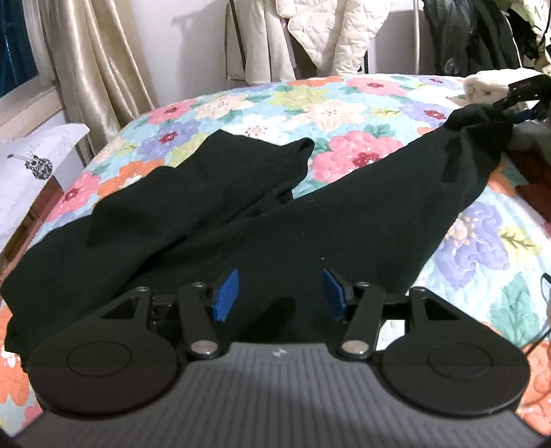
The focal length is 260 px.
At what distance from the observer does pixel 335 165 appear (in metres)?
0.353

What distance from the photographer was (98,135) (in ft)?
2.379

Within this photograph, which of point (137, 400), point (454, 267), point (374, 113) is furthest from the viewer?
point (374, 113)

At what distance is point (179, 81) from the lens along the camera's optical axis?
3.904 feet

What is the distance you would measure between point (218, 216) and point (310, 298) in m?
0.145

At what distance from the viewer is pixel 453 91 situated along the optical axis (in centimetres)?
54.3

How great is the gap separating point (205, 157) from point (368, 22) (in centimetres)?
76.7

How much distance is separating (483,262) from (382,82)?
577 mm

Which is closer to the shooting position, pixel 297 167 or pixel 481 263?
pixel 481 263

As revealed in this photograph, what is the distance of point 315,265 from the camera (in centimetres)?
21.4

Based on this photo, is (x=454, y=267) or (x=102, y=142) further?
(x=102, y=142)

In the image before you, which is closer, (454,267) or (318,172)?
(454,267)

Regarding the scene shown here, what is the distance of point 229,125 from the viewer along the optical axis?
497 millimetres

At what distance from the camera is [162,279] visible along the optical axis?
223 millimetres

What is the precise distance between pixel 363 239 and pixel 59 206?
566 millimetres

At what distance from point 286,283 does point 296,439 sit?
0.171 m

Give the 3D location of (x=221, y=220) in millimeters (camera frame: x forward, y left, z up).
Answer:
(280, 61, -2)

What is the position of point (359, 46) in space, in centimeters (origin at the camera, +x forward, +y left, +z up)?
(71.9, -28.5, 60.0)

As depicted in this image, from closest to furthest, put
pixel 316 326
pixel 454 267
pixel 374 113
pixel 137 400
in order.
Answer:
pixel 137 400 → pixel 316 326 → pixel 454 267 → pixel 374 113

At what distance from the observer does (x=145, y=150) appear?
1.633ft

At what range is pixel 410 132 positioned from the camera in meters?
0.391

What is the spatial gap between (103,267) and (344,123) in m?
0.433

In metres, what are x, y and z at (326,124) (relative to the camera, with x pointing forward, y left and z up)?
(0.442, -0.089, 0.170)
